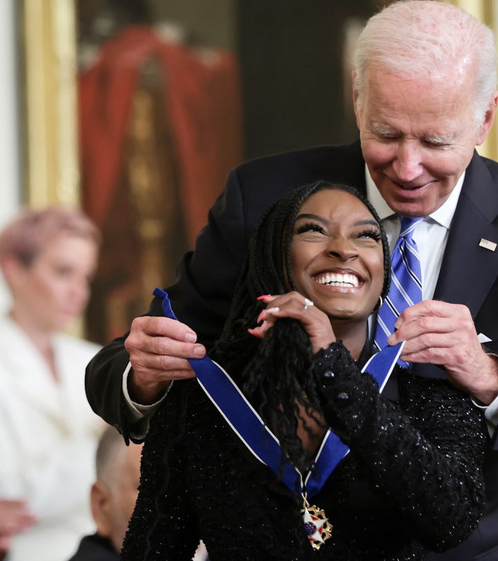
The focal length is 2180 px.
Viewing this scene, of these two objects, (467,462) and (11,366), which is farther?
(11,366)

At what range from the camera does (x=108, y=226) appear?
13211 millimetres

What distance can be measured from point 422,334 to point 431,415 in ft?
0.76

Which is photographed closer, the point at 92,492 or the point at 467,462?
the point at 467,462

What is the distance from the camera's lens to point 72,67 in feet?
43.6

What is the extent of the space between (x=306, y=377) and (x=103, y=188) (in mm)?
9390

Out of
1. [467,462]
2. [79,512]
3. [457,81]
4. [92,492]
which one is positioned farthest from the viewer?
[79,512]

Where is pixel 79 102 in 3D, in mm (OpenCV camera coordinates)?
(-1036, -1083, 13281)

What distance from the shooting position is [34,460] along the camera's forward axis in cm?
1177

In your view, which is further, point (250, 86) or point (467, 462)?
point (250, 86)

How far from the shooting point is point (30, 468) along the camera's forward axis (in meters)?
11.7

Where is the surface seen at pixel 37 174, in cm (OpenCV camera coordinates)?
(-127, -63, 1308)

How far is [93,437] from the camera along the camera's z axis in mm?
12062

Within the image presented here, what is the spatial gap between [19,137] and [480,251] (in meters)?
7.92

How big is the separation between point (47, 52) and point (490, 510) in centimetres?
824

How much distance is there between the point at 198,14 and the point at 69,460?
3.00 metres

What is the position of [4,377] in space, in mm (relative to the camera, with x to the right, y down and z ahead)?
(-1357, 539, 12078)

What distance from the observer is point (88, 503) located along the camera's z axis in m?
11.4

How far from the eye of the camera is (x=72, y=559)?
7.32 m

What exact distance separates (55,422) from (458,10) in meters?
6.90

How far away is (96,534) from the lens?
762 cm

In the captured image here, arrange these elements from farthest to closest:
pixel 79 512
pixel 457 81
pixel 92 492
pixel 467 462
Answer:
1. pixel 79 512
2. pixel 92 492
3. pixel 457 81
4. pixel 467 462

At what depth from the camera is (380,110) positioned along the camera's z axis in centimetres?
511
